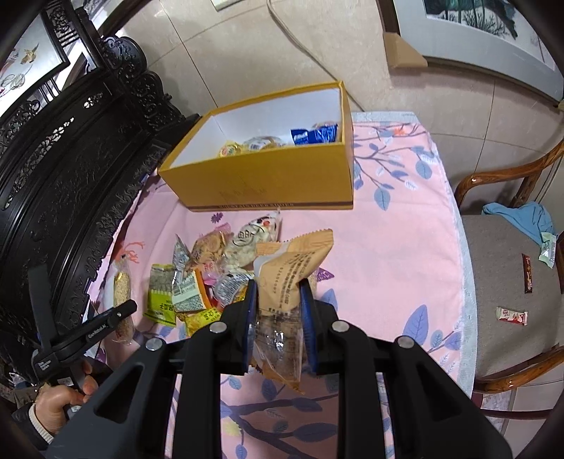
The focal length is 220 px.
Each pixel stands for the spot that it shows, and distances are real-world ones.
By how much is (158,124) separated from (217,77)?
22.8cm

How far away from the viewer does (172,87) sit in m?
0.488

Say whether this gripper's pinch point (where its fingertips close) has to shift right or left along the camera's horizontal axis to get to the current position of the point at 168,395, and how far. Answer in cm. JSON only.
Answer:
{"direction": "left", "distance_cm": 4.0}

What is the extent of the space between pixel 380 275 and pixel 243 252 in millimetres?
178

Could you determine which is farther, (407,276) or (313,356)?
(407,276)

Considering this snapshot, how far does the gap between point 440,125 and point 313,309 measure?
631 millimetres

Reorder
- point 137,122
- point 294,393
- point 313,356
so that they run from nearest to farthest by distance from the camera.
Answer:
point 313,356, point 294,393, point 137,122

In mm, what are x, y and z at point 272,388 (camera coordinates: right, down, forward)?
(-9, 186, 208)

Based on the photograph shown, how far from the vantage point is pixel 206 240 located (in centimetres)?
33.4

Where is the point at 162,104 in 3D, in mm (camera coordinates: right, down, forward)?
(-324, -349, 459)

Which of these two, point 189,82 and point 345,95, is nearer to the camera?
point 345,95

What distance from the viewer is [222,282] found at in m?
0.263

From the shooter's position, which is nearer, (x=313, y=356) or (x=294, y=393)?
(x=313, y=356)

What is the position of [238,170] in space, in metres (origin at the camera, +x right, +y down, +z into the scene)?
(-0.060, -0.086, 0.296)

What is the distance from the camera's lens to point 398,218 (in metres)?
0.280

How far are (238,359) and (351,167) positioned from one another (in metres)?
0.306

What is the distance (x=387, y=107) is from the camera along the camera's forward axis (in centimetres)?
44.1

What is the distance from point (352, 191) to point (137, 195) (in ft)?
1.729

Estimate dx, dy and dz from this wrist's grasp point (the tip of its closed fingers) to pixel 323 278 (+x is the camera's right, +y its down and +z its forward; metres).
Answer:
(0.054, 0.024, 0.143)

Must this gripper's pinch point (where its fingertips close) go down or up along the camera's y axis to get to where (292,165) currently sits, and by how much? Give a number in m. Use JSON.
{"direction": "up", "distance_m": 0.120}

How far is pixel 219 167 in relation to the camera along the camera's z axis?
299 mm

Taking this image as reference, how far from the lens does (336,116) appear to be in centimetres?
40.3

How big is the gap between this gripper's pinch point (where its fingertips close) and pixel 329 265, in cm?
16.3

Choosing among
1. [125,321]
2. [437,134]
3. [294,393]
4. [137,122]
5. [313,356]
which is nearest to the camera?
[313,356]

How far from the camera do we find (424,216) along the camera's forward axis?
0.265 metres

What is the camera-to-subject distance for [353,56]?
354 millimetres

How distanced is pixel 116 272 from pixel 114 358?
0.219 m
